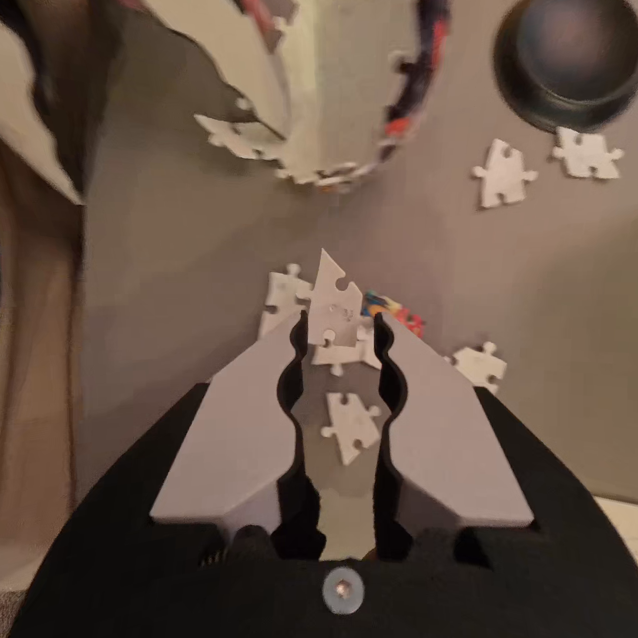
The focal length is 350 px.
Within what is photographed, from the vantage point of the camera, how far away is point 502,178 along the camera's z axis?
0.672ft

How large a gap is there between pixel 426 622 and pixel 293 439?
1.64 inches

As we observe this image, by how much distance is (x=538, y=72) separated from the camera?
201mm

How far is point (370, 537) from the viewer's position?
184 millimetres

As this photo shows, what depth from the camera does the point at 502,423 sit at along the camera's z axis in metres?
0.08

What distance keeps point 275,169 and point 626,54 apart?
0.21 m

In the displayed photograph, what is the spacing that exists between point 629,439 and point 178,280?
0.896 ft

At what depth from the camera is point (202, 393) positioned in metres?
0.09

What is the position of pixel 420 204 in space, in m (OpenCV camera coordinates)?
(0.059, -0.065, 0.207)

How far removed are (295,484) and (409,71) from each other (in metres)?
0.13

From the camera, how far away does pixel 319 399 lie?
196 mm

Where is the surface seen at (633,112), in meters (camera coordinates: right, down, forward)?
(0.187, -0.121, 0.208)

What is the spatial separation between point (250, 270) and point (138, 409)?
0.10 m

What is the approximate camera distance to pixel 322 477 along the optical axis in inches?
7.47

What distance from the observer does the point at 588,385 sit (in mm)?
189

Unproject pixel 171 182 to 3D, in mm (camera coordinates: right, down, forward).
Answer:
(-84, -77, 215)

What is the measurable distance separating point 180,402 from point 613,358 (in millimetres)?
229

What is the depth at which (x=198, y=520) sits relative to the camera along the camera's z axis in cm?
6.1
